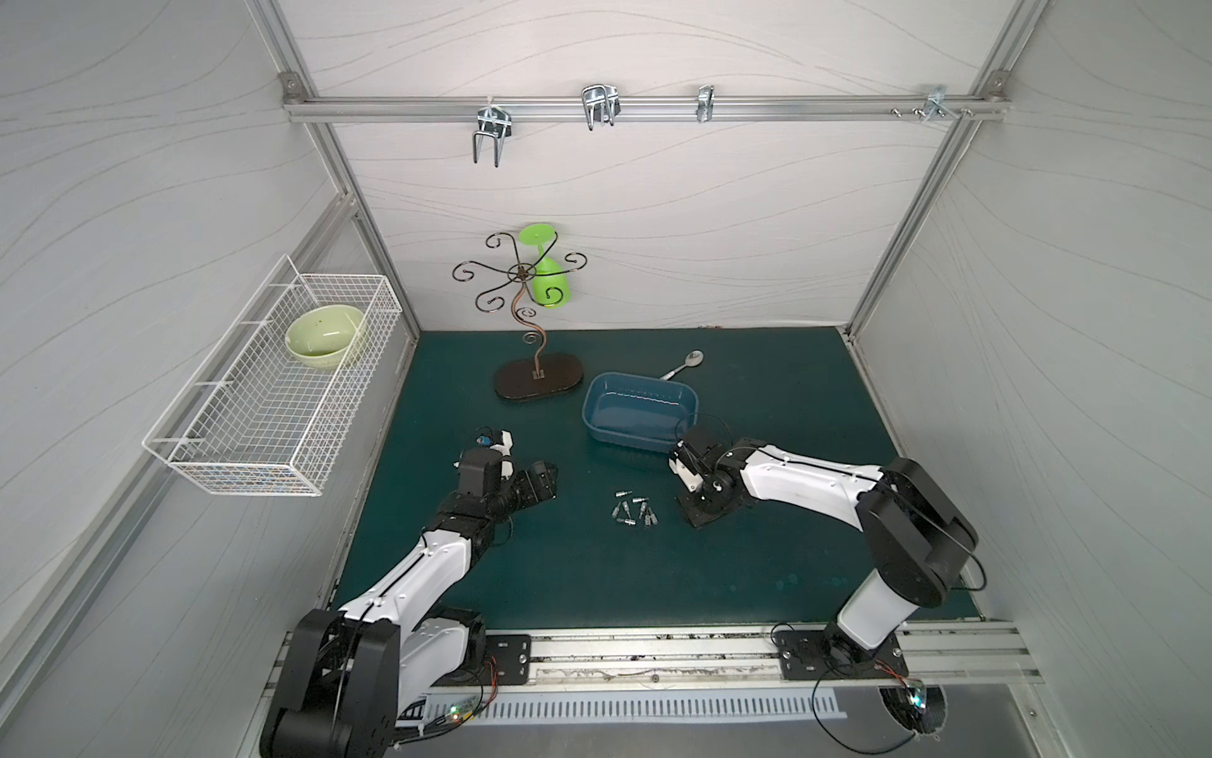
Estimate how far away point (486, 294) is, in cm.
84.8
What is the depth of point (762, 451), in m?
0.620
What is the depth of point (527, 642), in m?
0.763
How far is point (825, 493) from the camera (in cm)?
53.2
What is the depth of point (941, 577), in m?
0.457
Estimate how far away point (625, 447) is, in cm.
100.4
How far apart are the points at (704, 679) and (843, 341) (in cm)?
88.0
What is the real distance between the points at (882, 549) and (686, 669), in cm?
43.3
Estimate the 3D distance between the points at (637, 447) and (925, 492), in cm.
58.4
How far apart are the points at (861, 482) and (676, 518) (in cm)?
45.3
